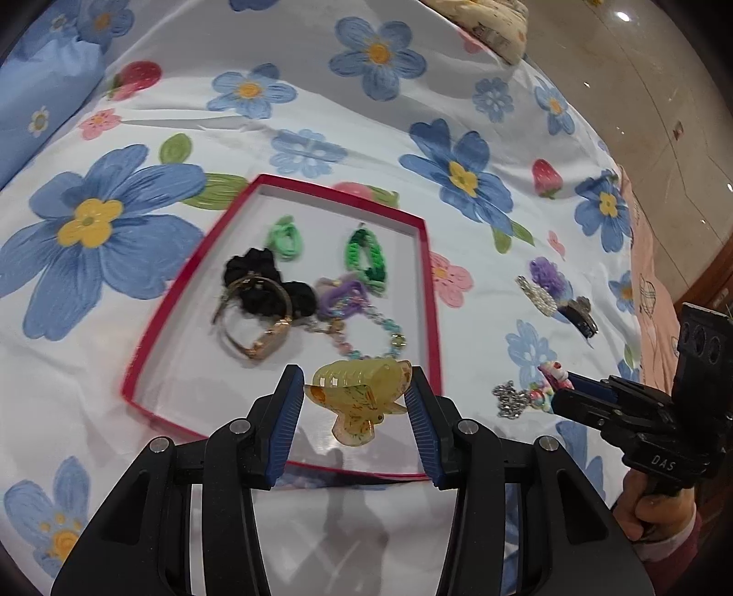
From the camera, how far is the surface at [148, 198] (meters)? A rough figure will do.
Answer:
Around 0.23 meters
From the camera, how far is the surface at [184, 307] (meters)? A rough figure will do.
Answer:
Around 0.20 meters
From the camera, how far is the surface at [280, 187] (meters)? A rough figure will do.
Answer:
Around 0.32 meters
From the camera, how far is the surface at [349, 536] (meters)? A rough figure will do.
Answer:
Around 0.12 meters
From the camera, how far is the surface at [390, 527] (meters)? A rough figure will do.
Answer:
Around 0.13 meters
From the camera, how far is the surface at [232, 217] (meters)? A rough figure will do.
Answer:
Around 0.26 meters
